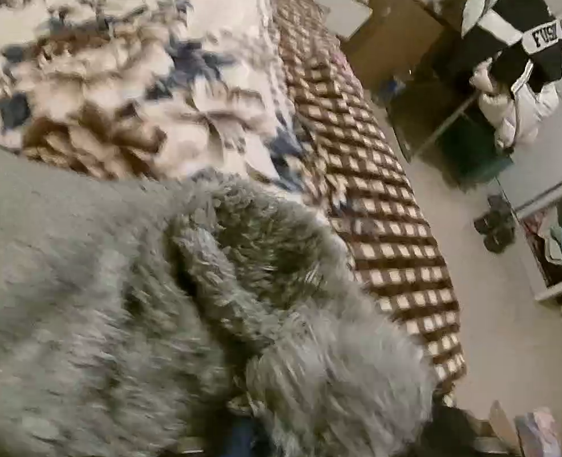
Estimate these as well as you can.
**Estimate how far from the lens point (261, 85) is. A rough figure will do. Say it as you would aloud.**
Sixteen inches

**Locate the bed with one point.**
(103, 46)

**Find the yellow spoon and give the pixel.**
No yellow spoon in view

